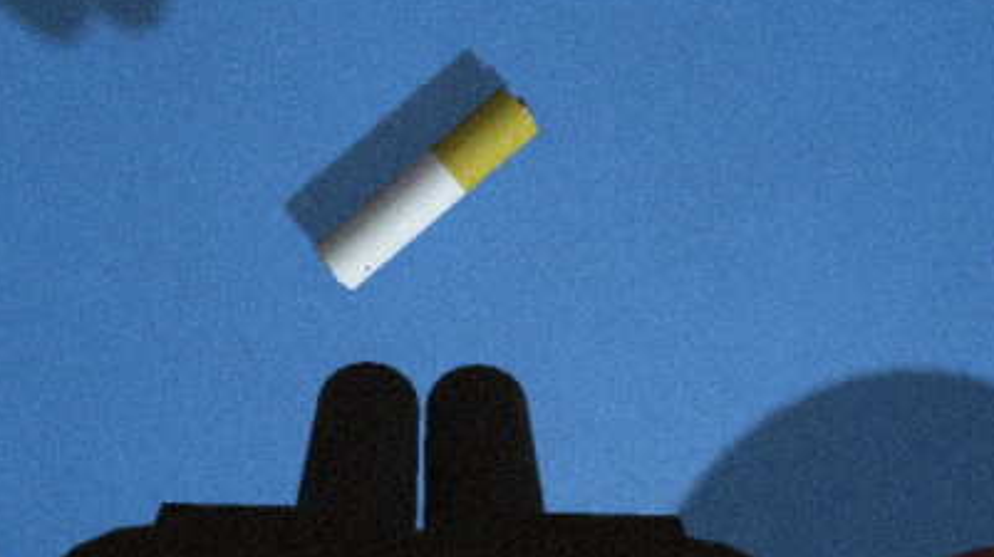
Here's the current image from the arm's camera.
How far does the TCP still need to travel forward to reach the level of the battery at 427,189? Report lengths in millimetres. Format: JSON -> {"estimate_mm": 56}
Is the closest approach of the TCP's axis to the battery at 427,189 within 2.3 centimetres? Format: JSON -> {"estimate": true}
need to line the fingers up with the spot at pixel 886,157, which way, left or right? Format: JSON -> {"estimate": "right"}
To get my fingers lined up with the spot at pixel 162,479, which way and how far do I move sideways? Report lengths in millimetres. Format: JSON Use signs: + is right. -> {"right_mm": -48}
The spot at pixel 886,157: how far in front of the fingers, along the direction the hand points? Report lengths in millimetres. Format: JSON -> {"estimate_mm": 83}
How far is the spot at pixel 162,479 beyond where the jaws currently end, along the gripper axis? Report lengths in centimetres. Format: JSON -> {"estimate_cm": 4.9}
